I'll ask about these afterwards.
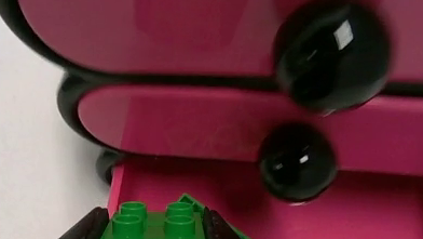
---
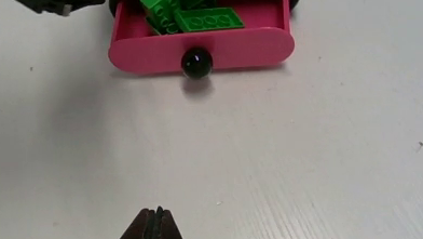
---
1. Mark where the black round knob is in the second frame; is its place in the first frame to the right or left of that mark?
Right.
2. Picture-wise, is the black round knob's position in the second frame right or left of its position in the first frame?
Left.
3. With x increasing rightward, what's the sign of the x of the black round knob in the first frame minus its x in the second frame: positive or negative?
Positive.
